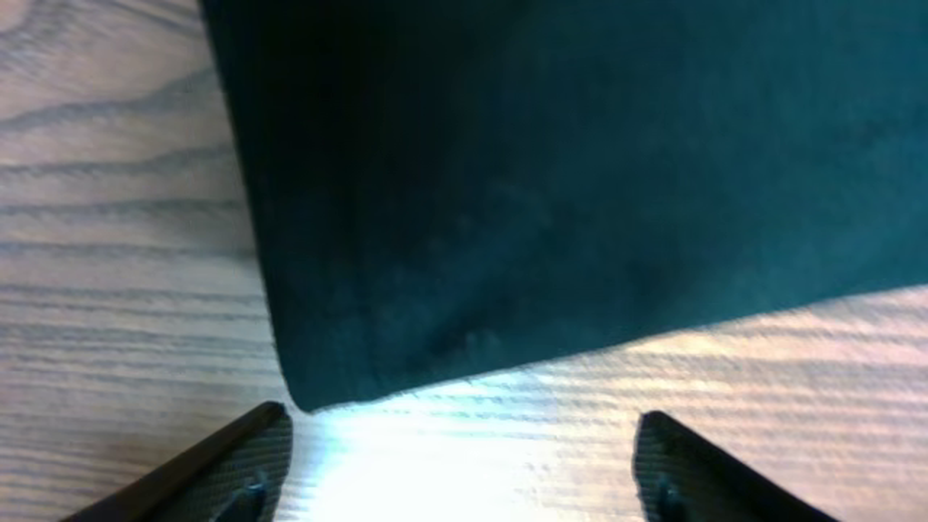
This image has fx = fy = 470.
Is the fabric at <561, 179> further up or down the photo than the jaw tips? up
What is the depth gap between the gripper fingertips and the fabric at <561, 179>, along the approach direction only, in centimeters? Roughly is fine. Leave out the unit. 3
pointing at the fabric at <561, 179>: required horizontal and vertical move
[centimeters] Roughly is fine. 2 right and 4 up
